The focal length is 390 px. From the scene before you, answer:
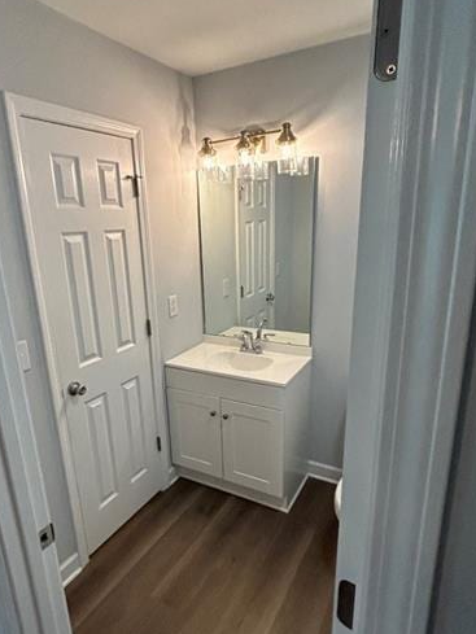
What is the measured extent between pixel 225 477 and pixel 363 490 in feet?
6.19

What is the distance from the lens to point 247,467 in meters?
2.13

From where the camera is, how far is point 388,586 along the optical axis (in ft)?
1.51

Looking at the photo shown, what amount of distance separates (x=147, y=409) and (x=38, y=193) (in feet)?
3.97

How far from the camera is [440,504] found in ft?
1.38

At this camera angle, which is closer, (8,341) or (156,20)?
(8,341)

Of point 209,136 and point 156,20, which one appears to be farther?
point 209,136

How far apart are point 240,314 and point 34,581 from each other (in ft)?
6.03

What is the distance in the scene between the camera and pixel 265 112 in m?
2.14

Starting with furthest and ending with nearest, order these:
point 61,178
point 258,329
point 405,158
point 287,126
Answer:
point 258,329, point 287,126, point 61,178, point 405,158

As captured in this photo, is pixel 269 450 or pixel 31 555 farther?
pixel 269 450

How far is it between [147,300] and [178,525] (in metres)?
1.22

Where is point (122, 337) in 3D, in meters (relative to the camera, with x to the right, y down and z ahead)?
(-0.58, 0.11, 1.93)

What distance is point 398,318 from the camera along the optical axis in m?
0.40

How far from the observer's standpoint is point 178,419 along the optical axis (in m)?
2.27

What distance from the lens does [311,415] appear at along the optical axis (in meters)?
2.38

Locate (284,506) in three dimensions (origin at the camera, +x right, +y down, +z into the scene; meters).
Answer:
(0.25, 1.06, 2.15)

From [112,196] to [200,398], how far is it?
3.73 feet

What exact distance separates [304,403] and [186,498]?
89 cm

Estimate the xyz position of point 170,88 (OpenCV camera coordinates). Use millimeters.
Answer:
(-362, -1180, 2102)

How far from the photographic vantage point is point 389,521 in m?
0.44

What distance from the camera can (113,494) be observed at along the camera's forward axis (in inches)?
76.7

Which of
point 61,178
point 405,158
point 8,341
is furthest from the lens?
point 61,178
